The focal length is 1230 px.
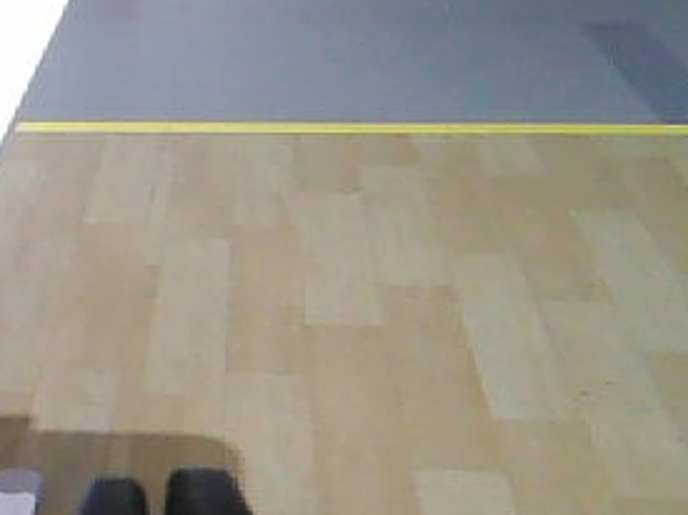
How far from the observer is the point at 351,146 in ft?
9.219

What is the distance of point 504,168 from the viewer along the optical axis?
272.2 centimetres

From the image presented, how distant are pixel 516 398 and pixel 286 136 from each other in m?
1.178

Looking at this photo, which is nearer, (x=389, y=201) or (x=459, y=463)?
(x=459, y=463)

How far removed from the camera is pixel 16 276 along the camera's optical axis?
2.197 metres

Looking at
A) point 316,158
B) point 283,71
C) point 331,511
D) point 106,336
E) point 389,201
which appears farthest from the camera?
point 283,71

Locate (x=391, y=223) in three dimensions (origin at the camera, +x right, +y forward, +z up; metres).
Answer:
(0.090, 2.443, 0.065)

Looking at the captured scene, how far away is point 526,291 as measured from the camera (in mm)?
2224

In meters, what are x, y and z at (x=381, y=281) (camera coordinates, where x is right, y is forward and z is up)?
(0.065, 2.227, -0.043)

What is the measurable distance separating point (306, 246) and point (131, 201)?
410mm

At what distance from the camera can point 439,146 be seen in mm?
2845

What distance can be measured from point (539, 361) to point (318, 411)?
1.181 feet

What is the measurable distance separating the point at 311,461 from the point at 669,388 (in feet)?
1.803

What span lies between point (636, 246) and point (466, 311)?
1.225 ft

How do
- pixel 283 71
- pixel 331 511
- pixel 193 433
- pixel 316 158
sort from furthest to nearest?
pixel 283 71 > pixel 316 158 > pixel 193 433 > pixel 331 511

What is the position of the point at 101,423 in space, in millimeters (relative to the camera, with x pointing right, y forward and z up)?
(-354, 1793, -246)

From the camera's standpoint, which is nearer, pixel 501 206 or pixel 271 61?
pixel 501 206

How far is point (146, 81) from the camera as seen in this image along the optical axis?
3.190 meters

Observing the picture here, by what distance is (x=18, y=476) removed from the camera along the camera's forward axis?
1641 mm

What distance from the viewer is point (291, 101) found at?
307.4 cm

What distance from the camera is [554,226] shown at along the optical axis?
2.476 metres

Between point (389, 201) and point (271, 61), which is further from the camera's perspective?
point (271, 61)

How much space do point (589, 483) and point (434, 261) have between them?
2.290ft
